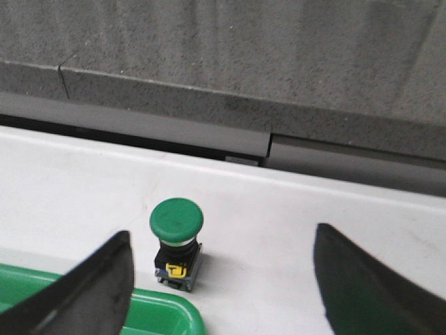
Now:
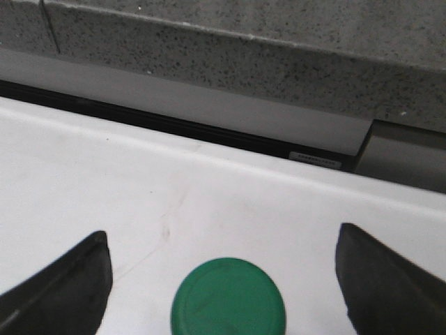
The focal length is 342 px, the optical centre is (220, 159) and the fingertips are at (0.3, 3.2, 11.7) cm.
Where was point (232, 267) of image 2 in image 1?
[178, 201]
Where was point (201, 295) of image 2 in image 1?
[163, 212]
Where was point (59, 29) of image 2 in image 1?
[69, 84]
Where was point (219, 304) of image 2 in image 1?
[172, 214]
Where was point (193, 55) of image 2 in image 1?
[156, 98]
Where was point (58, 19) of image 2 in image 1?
[69, 78]
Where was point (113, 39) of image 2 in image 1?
[106, 90]
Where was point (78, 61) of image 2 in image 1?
[81, 103]
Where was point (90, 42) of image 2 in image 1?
[90, 92]
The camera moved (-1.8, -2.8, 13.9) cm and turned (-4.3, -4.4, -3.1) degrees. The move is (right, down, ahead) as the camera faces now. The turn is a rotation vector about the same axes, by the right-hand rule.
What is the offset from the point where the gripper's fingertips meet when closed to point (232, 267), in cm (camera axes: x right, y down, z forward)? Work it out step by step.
Same point in image 1: (178, 201)
Lens distortion: small
With the camera's turn undone = (178, 201) rotated by (4.3, 4.4, 3.1) degrees = (203, 173)
Shift in y = 173 - 267 = -94 px
Pixels from centre = 173 - 159 = 14 px
Depth = (focal length · move down - pixels from centre · move ahead) / shift = (342 · (-2.8) - 14 · 13.9) / (-94) = (-957.6 - 194.6) / (-94) = -1152.2 / (-94) = 12.3 cm
Right of the camera = (x - centre x) · depth / focal length = (232 - 220) · 12.3 / 342 = 0.4 cm
Down from the camera = (y - centre y) · depth / focal length = (267 - 159) · 12.3 / 342 = 3.9 cm
Offset = (right, down, depth) - fingertips = (0.4, 3.9, 12.3) - (0.3, 3.2, 11.7) = (0.1, 0.7, 0.6) cm
Between the fingers? yes
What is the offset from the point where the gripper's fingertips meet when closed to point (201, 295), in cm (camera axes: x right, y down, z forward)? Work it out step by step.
Same point in image 1: (163, 212)
Lens distortion: small
With the camera's turn undone = (163, 212) rotated by (4.3, 4.4, 3.1) degrees = (188, 183)
Shift in y = 183 - 295 = -112 px
Pixels from centre = 183 - 159 = 24 px
Depth = (focal length · move down - pixels from centre · move ahead) / shift = (342 · (-2.8) - 24 · 13.9) / (-112) = (-957.6 - 333.6) / (-112) = -1291.2 / (-112) = 11.5 cm
Right of the camera = (x - centre x) · depth / focal length = (201 - 220) · 11.5 / 342 = -0.6 cm
Down from the camera = (y - centre y) · depth / focal length = (295 - 159) · 11.5 / 342 = 4.6 cm
Offset = (right, down, depth) - fingertips = (-0.6, 4.6, 11.5) - (0.3, 3.2, 11.7) = (-0.9, 1.4, -0.2) cm
Between the fingers? maybe
